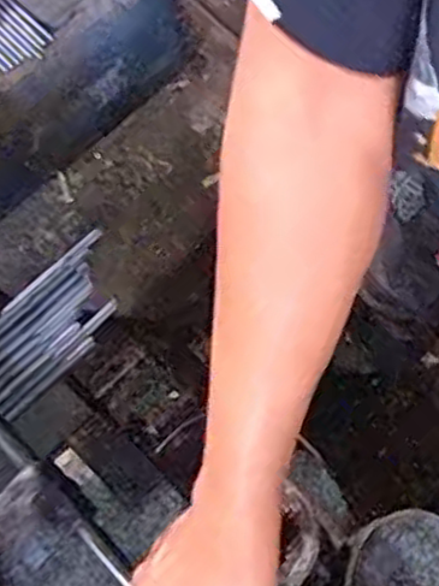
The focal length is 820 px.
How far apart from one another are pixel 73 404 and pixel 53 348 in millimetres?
51

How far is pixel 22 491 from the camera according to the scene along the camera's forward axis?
614 mm

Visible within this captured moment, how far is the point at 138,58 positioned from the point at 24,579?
3.327ft

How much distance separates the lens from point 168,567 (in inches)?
18.19

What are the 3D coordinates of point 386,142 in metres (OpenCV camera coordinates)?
(0.075, -0.068, 0.358)

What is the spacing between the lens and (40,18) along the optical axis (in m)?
1.156

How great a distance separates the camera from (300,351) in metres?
0.399

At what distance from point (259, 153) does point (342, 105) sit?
44 mm

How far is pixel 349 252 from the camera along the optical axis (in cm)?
38.4

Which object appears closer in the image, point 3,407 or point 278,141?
point 278,141

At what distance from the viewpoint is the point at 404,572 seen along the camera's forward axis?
695 mm

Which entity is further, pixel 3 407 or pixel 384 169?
pixel 3 407

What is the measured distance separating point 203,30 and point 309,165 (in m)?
1.214

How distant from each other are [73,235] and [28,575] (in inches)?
38.28

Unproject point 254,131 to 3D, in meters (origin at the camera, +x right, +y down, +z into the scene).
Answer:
(0.016, -0.073, 0.361)

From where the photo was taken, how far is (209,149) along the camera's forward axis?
1.566 m

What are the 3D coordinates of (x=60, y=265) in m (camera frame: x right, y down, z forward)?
(-0.136, -0.027, 0.739)

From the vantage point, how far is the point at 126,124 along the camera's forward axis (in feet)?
4.975

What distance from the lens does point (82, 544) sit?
0.619 m

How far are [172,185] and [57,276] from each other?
85.3 centimetres
